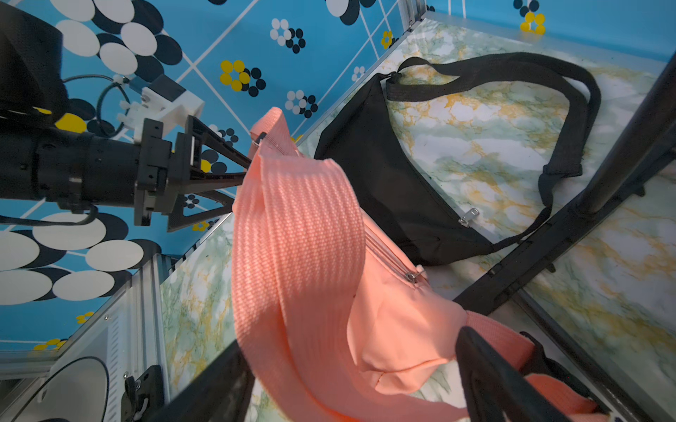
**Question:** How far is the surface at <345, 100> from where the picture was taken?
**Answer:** About 44.9 centimetres.

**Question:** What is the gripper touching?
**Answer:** The gripper at the bottom seems to be touching the pink bag's strap.

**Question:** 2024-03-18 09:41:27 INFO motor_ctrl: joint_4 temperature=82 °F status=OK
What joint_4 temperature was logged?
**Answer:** 82 °F

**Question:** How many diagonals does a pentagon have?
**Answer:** A pentagon has five diagonals.

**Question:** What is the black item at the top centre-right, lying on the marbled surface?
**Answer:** Bag

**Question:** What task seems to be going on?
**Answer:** Robot grippers seem to be handling a pink bag by its strap.

